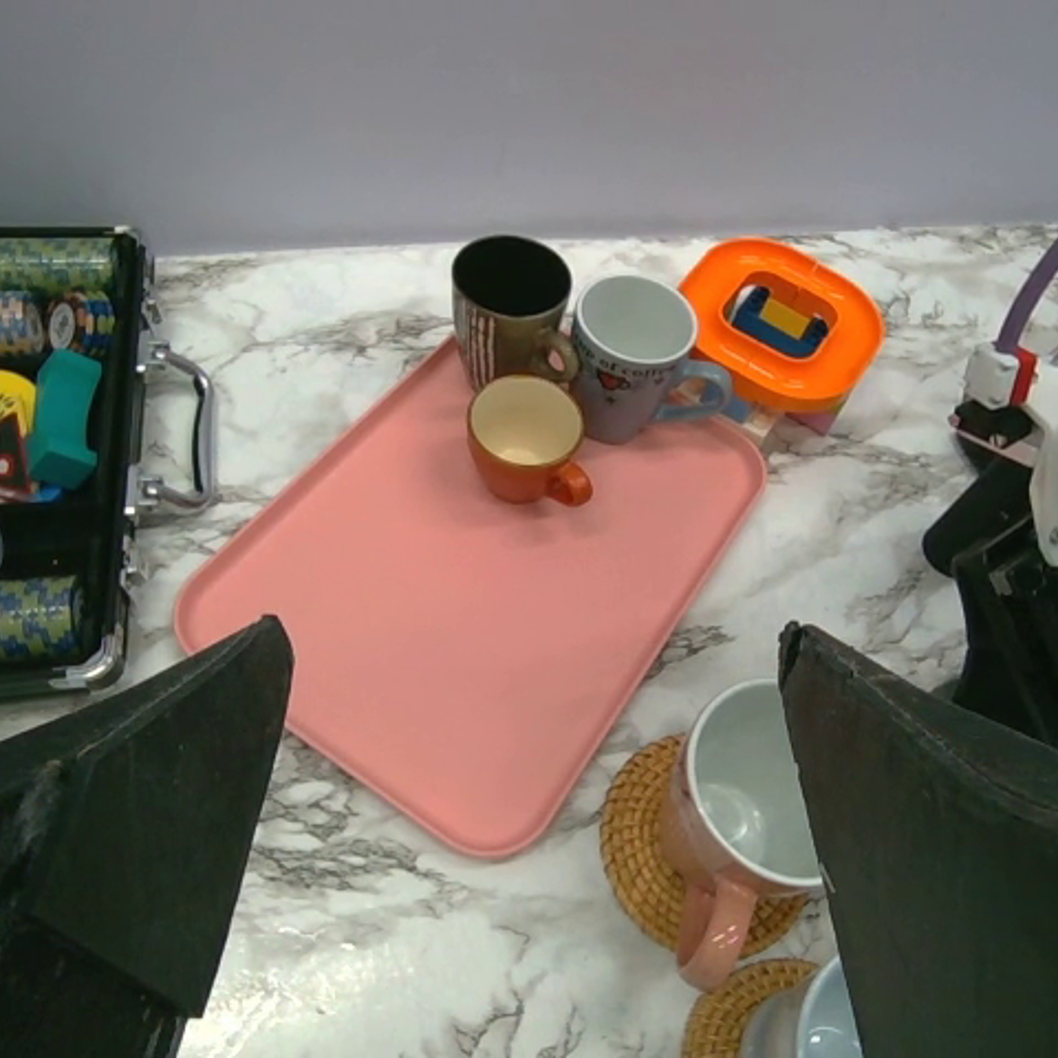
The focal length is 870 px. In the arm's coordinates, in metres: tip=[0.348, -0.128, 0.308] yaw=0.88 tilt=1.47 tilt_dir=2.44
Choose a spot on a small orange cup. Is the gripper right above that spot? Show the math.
Small orange cup: pixel (521, 439)
Spot straight below the gripper: (456, 939)
Error right in the picture: about 0.014 m
Error up in the picture: about 0.237 m
Picture right, in the arm's axes = (cos(yaw), sin(yaw)) = (cos(0.88), sin(0.88)) = (0.637, 0.771)
Picture up, in the arm's axes = (-sin(yaw), cos(yaw)) = (-0.771, 0.637)
Move = error right * picture right + error up * picture up = 0.014 * (0.637, 0.771) + 0.237 * (-0.771, 0.637) = (-0.174, 0.162) m
Target = tip + move = (0.348, -0.128) + (-0.174, 0.162) = (0.174, 0.034) m
Distance to move = sqrt((-0.174)^2 + 0.162^2) = 0.238 m
Lined up (within 0.02 m)? 0.238 >= 0.02, so no
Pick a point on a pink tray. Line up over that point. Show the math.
Pink tray: pixel (413, 640)
Spot straight below the gripper: (456, 939)
Error right in the picture: about -0.033 m
Error up in the picture: about 0.142 m
Picture right, in the arm's axes = (cos(yaw), sin(yaw)) = (cos(0.88), sin(0.88)) = (0.637, 0.771)
Picture up, in the arm's axes = (-sin(yaw), cos(yaw)) = (-0.771, 0.637)
Move = error right * picture right + error up * picture up = -0.033 * (0.637, 0.771) + 0.142 * (-0.771, 0.637) = (-0.131, 0.065) m
Target = tip + move = (0.348, -0.128) + (-0.131, 0.065) = (0.217, -0.063) m
Distance to move = sqrt((-0.131)^2 + 0.065^2) = 0.146 m
Lined up to begin with (within 0.02 m)? 0.146 >= 0.02, so no
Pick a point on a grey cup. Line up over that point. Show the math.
Grey cup: pixel (631, 353)
Spot straight below the gripper: (456, 939)
Error right in the picture: about 0.073 m
Error up in the picture: about 0.293 m
Picture right, in the arm's axes = (cos(yaw), sin(yaw)) = (cos(0.88), sin(0.88)) = (0.637, 0.771)
Picture up, in the arm's axes = (-sin(yaw), cos(yaw)) = (-0.771, 0.637)
Move = error right * picture right + error up * picture up = 0.073 * (0.637, 0.771) + 0.293 * (-0.771, 0.637) = (-0.179, 0.243) m
Target = tip + move = (0.348, -0.128) + (-0.179, 0.243) = (0.169, 0.115) m
Distance to move = sqrt((-0.179)^2 + 0.243^2) = 0.302 m
Lined up to begin with (within 0.02 m)? 0.302 >= 0.02, so no
